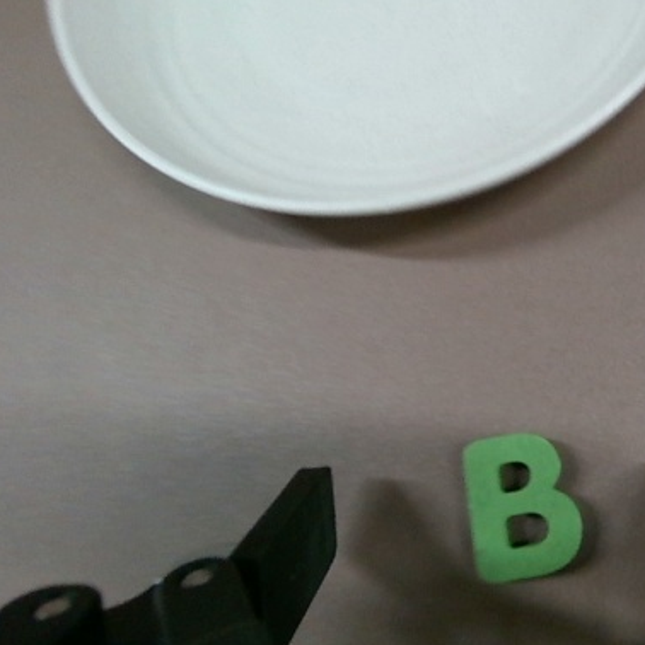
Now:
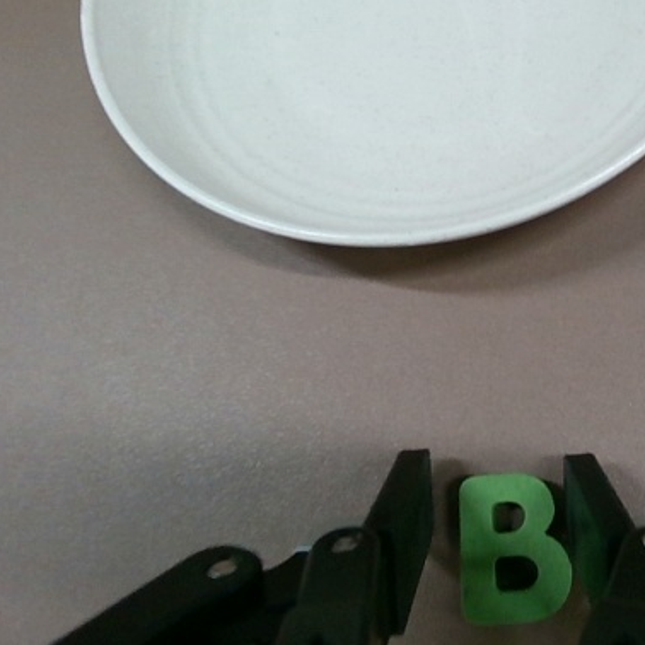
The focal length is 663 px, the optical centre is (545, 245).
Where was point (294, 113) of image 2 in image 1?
[270, 87]
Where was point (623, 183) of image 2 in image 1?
[601, 143]
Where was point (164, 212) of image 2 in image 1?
[146, 191]
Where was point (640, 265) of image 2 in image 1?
[619, 224]
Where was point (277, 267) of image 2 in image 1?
[259, 241]
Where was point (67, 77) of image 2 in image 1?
[43, 61]
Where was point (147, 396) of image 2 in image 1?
[137, 373]
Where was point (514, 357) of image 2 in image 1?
[496, 320]
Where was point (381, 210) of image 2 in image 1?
[359, 180]
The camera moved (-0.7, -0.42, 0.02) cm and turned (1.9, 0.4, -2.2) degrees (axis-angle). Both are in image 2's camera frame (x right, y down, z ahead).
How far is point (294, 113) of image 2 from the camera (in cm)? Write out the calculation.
Same point in image 1: (270, 87)
Lens distortion: small
With the camera's turn undone = (270, 87) rotated by (-1.9, -0.4, 2.2) degrees = (272, 99)
Parallax in x = 272 - 294 = -22 px
Pixels from centre = 272 - 545 = -273 px
Depth = (focal length * move right - pixels from centre * move ahead) / parallax = (663 * (-0.7) - (-273) * 0.02) / (-22) = (-464.1 - (-5.46)) / (-22) = -458.64 / (-22) = 20.8 cm
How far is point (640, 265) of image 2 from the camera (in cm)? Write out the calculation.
Same point in image 1: (619, 224)
Lens distortion: small
With the camera's turn undone = (619, 224) rotated by (-1.9, -0.4, 2.2) degrees = (615, 249)
Parallax in x = 615 - 640 = -25 px
Pixels from centre = 615 - 545 = 70 px
Depth = (focal length * move right - pixels from centre * move ahead) / parallax = (663 * (-0.7) - 70 * 0.02) / (-25) = (-464.1 - 1.4) / (-25) = -465.5 / (-25) = 18.6 cm
